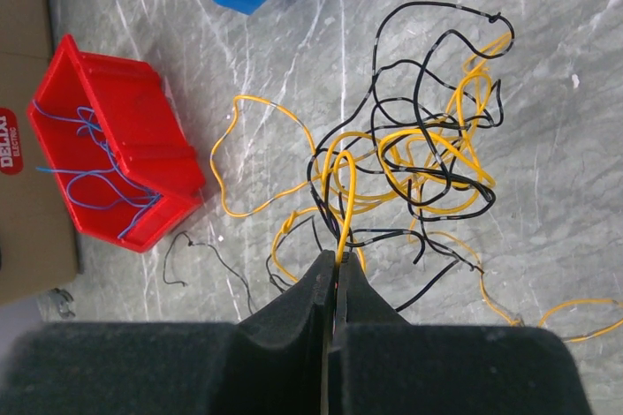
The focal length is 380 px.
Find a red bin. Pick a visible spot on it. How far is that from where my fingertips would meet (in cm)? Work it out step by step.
Where the fingertips would meet: at (338, 258), depth ~ 14.9 cm
Red bin: at (105, 83), depth ~ 34.1 cm
Ahead = object depth - fingertip depth = 34.1 - 14.9 = 19.2 cm
Right of the fingertips ~ -21.7 cm
Down from the fingertips ~ -13.3 cm
Total distance = sqrt(ahead**2 + right**2 + down**2) = sqrt(19.2**2 + (-21.7)**2 + (-13.3)**2) = 31.9 cm
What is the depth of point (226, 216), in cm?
38.1
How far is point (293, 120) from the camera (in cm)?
32.0
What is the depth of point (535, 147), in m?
0.232
